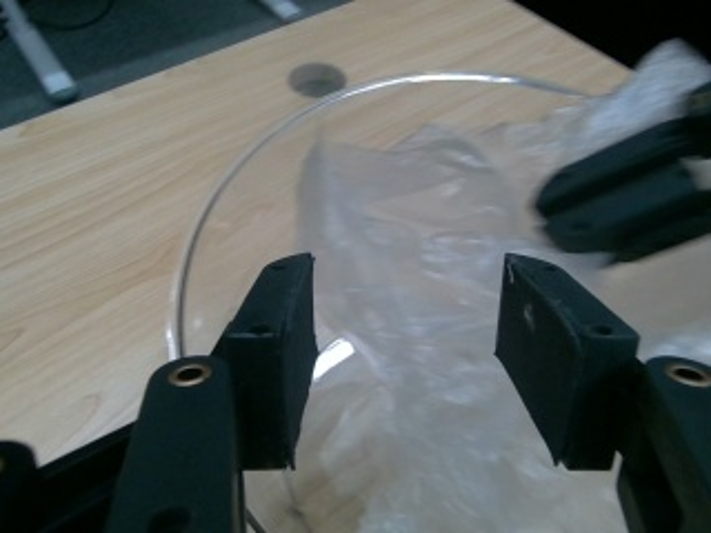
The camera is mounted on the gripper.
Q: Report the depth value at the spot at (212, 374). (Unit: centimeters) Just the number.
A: 6.9
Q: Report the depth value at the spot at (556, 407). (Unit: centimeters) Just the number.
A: 7.9
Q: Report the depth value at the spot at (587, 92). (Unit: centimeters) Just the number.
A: 42.8
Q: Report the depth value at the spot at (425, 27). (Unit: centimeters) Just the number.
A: 47.2
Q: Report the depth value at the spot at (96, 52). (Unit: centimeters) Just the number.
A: 148.0
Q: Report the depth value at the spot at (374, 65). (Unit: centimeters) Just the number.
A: 43.2
